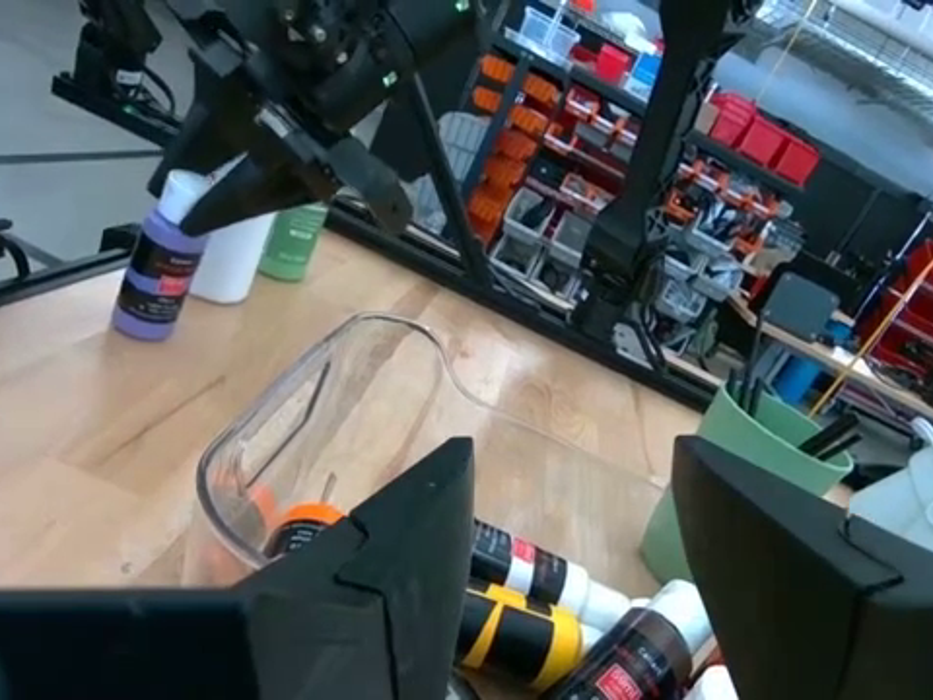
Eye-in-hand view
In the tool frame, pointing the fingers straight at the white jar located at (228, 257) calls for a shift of 20.3 centimeters to the left and 3.3 centimeters down.
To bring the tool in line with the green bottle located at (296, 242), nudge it left.
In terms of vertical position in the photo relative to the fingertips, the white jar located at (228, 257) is further up.
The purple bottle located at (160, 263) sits 32.2 centimeters from the gripper's fingertips.
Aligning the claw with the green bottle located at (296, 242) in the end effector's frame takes 18.3 centimeters to the left and 3.8 centimeters down.
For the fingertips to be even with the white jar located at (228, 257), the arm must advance 32.6 centimeters.
